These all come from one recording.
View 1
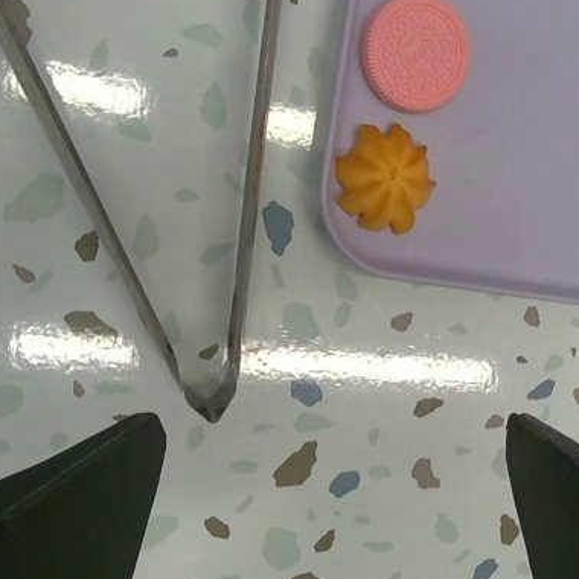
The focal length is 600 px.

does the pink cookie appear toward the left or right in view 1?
right
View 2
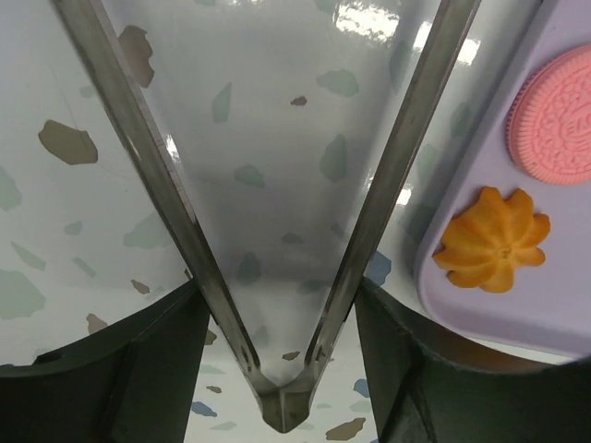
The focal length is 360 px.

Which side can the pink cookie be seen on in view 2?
right
